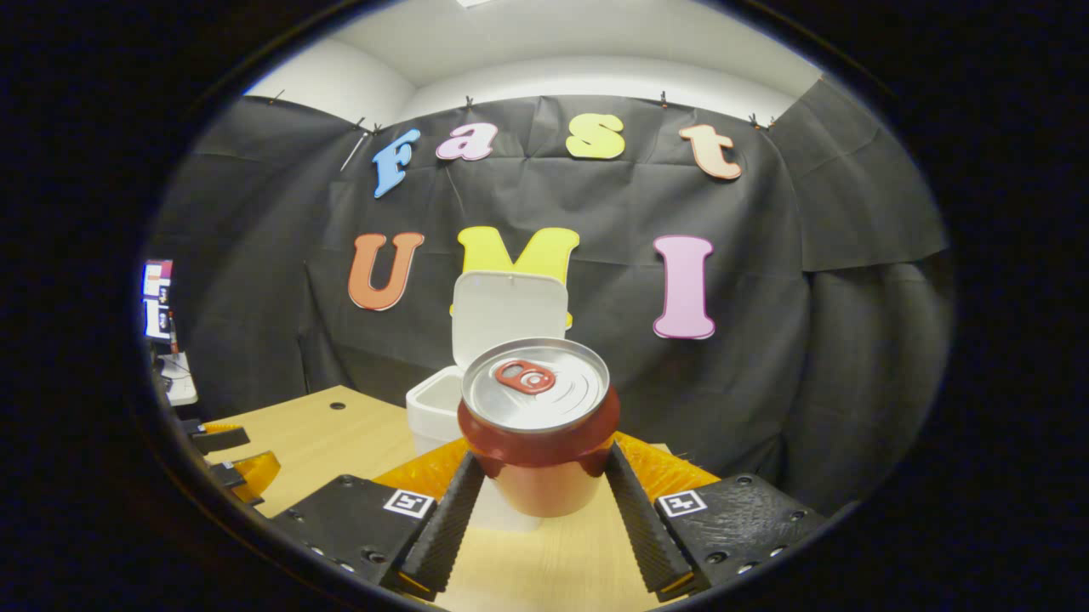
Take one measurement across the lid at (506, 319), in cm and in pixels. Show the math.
Physical size ≈ 18.6 cm
Opposite edges: (453, 319), (565, 319)
Apparent size = 565 - 453 = 112 px
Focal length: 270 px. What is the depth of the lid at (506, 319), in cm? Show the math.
Distance from the camera = focal length * physical size / apparent size = 270 * 18.6 / 112 = 44.8 cm
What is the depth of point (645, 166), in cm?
65.4
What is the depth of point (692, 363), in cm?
61.1
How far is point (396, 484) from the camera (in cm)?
7.4
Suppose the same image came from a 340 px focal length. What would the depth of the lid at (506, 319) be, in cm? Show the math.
Distance from the camera = focal length * physical size / apparent size = 340 * 18.6 / 112 = 56.5 cm
